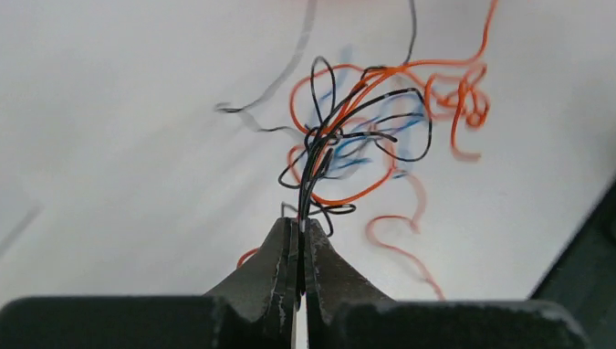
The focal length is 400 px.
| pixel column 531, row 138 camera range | 40 centimeters |
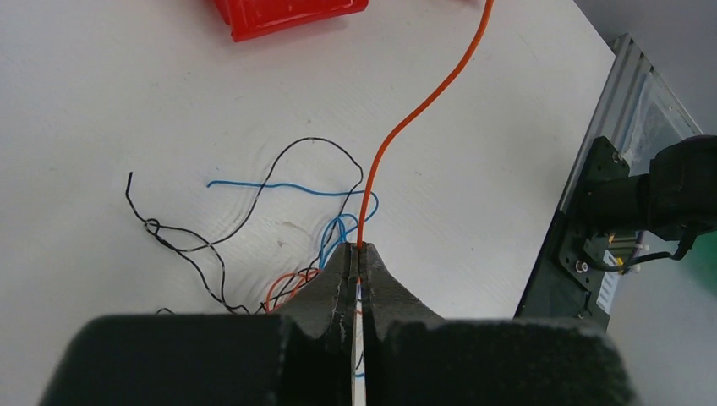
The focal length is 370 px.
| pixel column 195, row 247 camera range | 25 centimeters |
